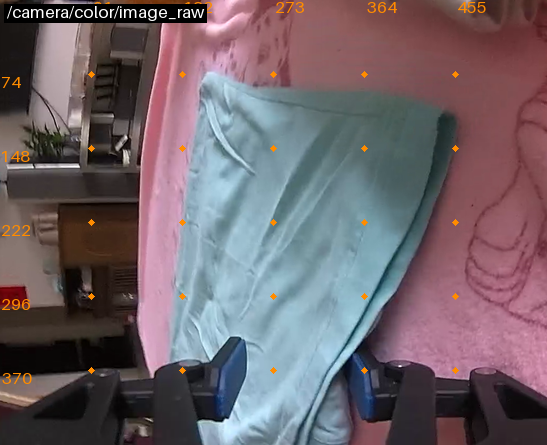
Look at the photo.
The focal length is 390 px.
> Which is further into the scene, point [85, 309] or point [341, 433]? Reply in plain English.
I think point [85, 309].
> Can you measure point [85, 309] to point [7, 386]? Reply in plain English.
They're about 5.4 feet apart.
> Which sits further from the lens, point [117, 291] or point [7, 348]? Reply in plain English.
Point [7, 348], I'd say.
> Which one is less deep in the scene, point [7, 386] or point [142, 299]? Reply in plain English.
I'd say point [142, 299].
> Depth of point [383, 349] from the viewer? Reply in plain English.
Its depth is about 0.5 feet.
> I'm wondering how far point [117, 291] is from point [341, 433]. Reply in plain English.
About 8.6 feet apart.
